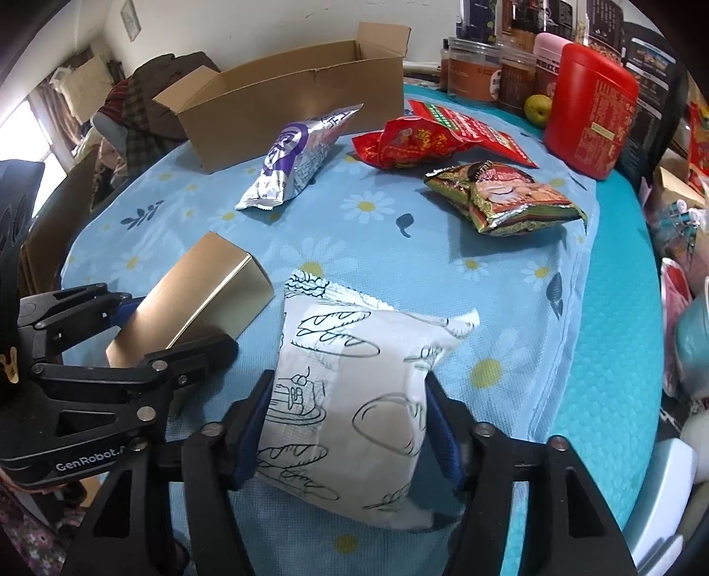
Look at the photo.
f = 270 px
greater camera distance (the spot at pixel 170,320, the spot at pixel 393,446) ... The spot at pixel 170,320
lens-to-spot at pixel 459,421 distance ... 7.5 cm
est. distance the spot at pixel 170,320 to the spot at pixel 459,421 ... 13.2 cm
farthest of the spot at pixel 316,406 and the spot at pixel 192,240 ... The spot at pixel 192,240
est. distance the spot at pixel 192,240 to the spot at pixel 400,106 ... 24.4 cm
